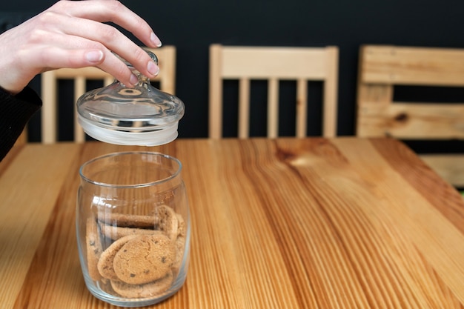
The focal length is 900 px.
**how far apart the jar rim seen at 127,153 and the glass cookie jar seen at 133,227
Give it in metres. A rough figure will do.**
0.12 m.

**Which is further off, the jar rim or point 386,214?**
Point 386,214.

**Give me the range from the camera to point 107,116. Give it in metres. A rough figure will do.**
0.85 m.

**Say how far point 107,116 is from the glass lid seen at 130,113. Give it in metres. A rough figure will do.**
0.02 m.

